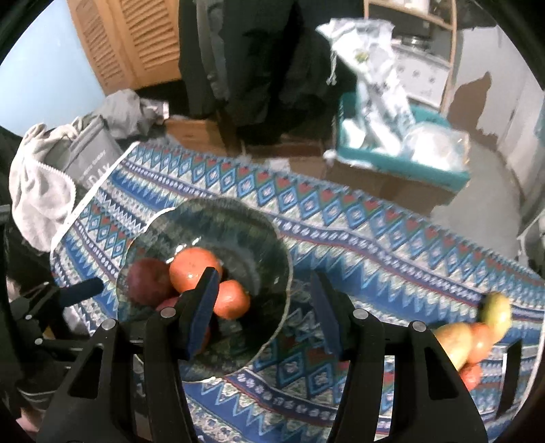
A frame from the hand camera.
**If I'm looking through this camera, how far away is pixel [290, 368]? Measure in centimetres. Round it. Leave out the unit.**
18

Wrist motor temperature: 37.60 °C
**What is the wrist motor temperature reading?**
The wrist motor temperature is 37.60 °C.

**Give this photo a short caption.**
Fruit on a patterned tablecloth

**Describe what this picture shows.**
A black gripper reaches over a table with a blue patterned cloth, where a dark bowl holds red and orange fruit and more fruit sits off to the right.

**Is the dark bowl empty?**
No, the bowl has several pieces of fruit in it.

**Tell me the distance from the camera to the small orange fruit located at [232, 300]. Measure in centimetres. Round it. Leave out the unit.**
22

